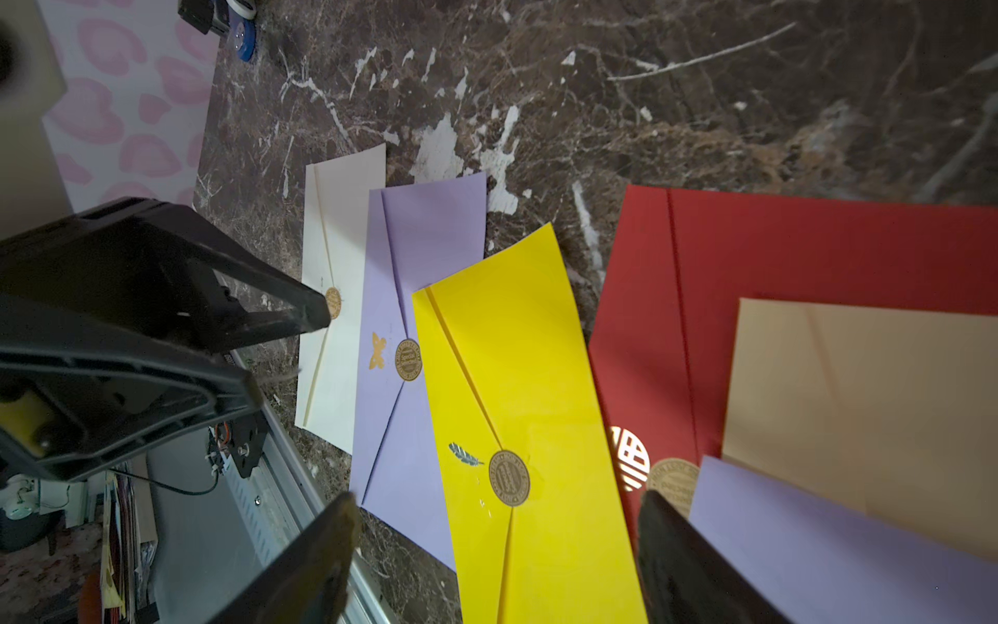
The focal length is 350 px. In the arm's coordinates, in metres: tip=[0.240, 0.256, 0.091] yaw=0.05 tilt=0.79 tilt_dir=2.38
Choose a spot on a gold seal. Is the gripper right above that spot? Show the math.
Gold seal: at (673, 475)
Where the gripper would land: (596, 445)
Gap right in the picture: about 0.032 m
Gap up in the picture: about -0.007 m
Picture right, in the arm's axes = (cos(yaw), sin(yaw)) = (cos(0.05), sin(0.05)) = (0.999, 0.050)
Picture up, in the arm's axes = (-sin(yaw), cos(yaw)) = (-0.050, 0.999)
Move = gap right * picture right + gap up * picture up = 0.032 * (0.999, 0.050) + (-0.007) * (-0.050, 0.999) = (0.032, -0.005) m
New position = tip + move = (0.240, 0.256) + (0.032, -0.005) = (0.272, 0.251) m
Distance to move = sqrt(0.032^2 + (-0.005)^2) = 0.032 m
Lined up (within 0.02 m)? 0.032 >= 0.02, so no
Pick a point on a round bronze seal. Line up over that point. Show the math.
Round bronze seal: at (507, 469)
Where the gripper would land: (596, 445)
Gap right in the picture: about -0.050 m
Gap up in the picture: about -0.021 m
Picture right, in the arm's axes = (cos(yaw), sin(yaw)) = (cos(0.05), sin(0.05)) = (0.999, 0.050)
Picture up, in the arm's axes = (-sin(yaw), cos(yaw)) = (-0.050, 0.999)
Move = gap right * picture right + gap up * picture up = -0.050 * (0.999, 0.050) + (-0.021) * (-0.050, 0.999) = (-0.049, -0.023) m
New position = tip + move = (0.240, 0.256) + (-0.049, -0.023) = (0.191, 0.233) m
Distance to move = sqrt((-0.049)^2 + (-0.023)^2) = 0.054 m
Lined up already (within 0.02 m)? 0.054 >= 0.02, so no
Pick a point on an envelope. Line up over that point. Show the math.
Envelope: at (538, 529)
Where the gripper would land: (596, 445)
Gap right in the picture: about -0.031 m
Gap up in the picture: about -0.044 m
Picture right, in the arm's axes = (cos(yaw), sin(yaw)) = (cos(0.05), sin(0.05)) = (0.999, 0.050)
Picture up, in the arm's axes = (-sin(yaw), cos(yaw)) = (-0.050, 0.999)
Move = gap right * picture right + gap up * picture up = -0.031 * (0.999, 0.050) + (-0.044) * (-0.050, 0.999) = (-0.029, -0.046) m
New position = tip + move = (0.240, 0.256) + (-0.029, -0.046) = (0.211, 0.210) m
Distance to move = sqrt((-0.029)^2 + (-0.046)^2) = 0.054 m
Lined up already (within 0.02 m)? 0.054 >= 0.02, so no
